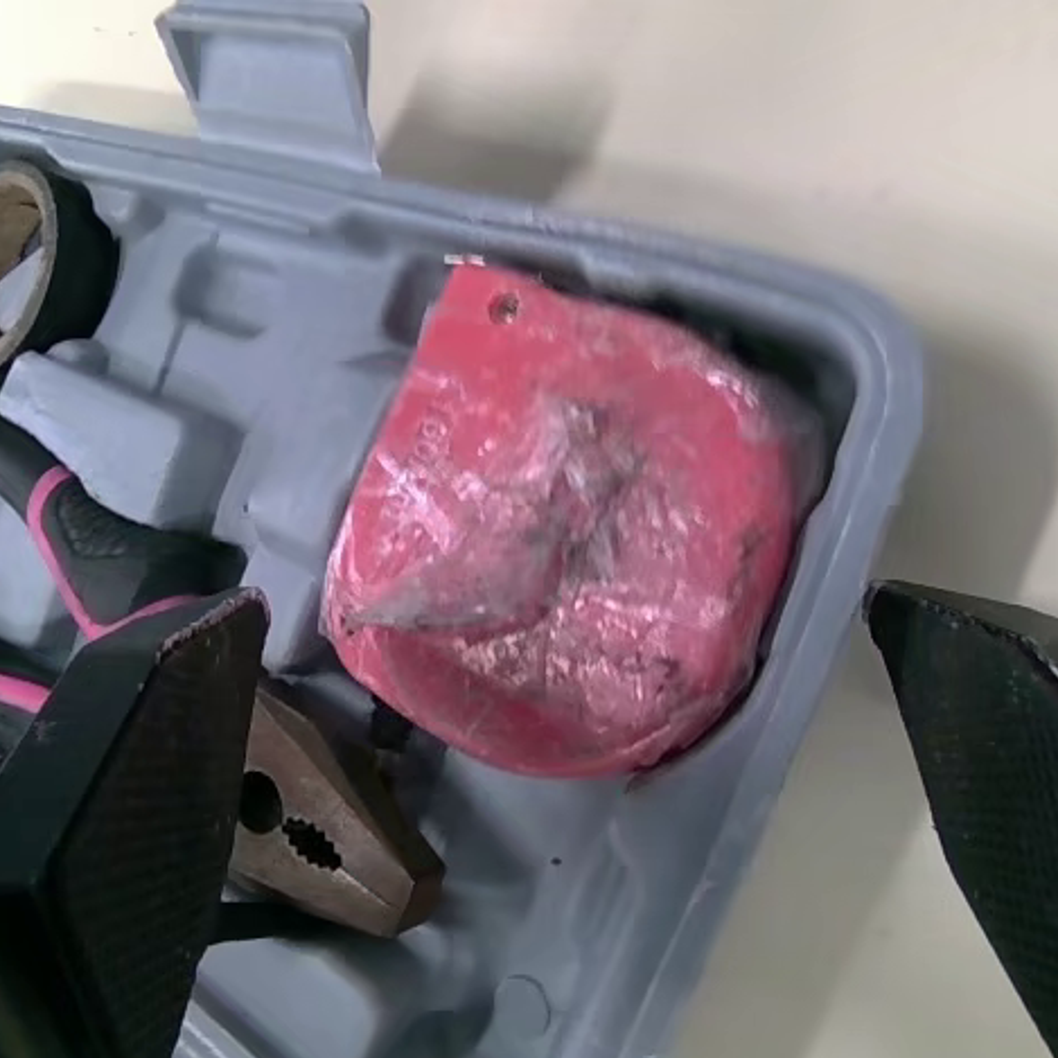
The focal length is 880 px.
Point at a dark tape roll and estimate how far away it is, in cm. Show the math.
Location: (21, 204)
Edges: (2, 364), (64, 178)
Apparent size = √((64 − 2)² + (364 − 178)²) = 196 px
True size ≈ 3.7 cm
Distance = focal length × true size / apparent size = 880 × 3.7 / 196 = 16.6 cm
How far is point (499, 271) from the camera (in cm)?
11.1
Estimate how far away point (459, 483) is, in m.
0.11
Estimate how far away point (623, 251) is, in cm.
10.6
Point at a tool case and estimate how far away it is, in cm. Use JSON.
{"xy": [280, 269], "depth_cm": 14.5}
